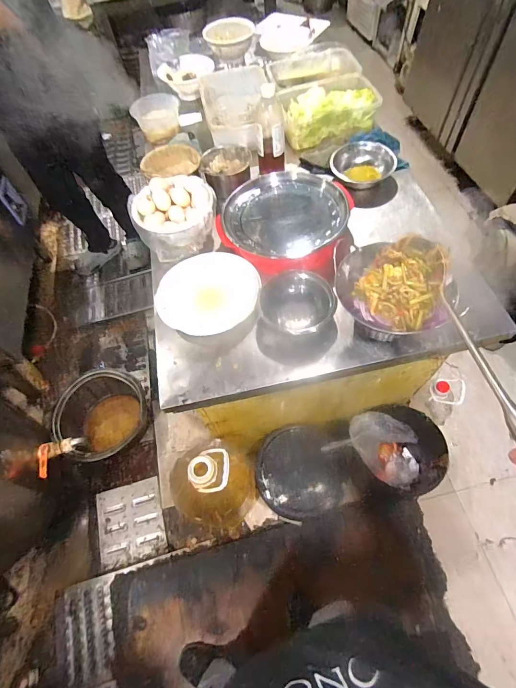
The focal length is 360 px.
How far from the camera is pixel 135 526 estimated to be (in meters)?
1.405

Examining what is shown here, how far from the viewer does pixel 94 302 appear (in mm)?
1974

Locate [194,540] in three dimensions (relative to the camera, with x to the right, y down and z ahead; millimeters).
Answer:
(-241, 747, 1360)

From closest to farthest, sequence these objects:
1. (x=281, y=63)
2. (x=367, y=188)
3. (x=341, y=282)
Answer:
(x=341, y=282)
(x=367, y=188)
(x=281, y=63)

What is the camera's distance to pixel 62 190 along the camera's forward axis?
1911 mm

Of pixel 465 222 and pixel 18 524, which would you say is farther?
pixel 465 222

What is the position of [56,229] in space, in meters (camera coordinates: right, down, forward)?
(-1.289, -0.731, 2.292)

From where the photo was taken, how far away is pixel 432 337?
799 millimetres

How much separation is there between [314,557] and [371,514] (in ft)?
0.850

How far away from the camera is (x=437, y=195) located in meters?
2.489

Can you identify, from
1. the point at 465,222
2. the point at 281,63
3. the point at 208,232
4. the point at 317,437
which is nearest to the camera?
the point at 208,232

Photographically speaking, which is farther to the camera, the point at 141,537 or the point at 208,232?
the point at 141,537

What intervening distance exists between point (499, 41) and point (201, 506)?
2.541 m

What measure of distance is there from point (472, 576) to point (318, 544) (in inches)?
21.42

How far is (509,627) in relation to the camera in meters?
1.184

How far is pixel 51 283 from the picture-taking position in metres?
2.064

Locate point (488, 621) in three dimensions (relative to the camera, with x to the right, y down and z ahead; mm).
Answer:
(768, 925, 1195)

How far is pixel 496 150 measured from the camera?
6.371 ft

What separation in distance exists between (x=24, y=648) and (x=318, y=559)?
1.069 metres

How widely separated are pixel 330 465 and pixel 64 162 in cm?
192.2

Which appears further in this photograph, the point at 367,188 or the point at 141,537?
the point at 141,537

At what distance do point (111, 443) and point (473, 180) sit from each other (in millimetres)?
2492

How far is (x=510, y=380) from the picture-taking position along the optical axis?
5.186ft
